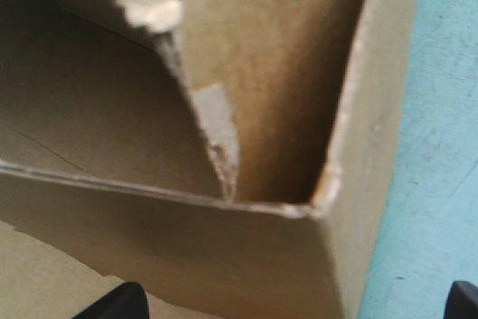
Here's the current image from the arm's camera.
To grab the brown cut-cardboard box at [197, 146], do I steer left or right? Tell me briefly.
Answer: From the hand's current position, the brown cut-cardboard box at [197, 146] is to the left.
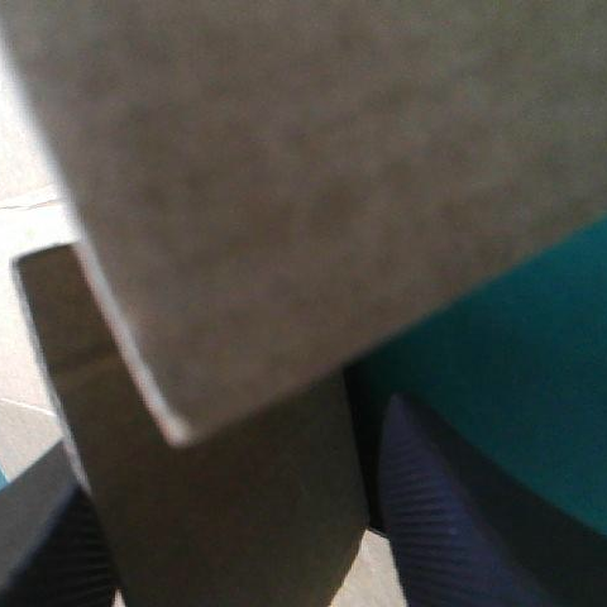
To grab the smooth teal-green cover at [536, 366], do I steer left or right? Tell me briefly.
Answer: From the hand's current position, the smooth teal-green cover at [536, 366] is to the right.
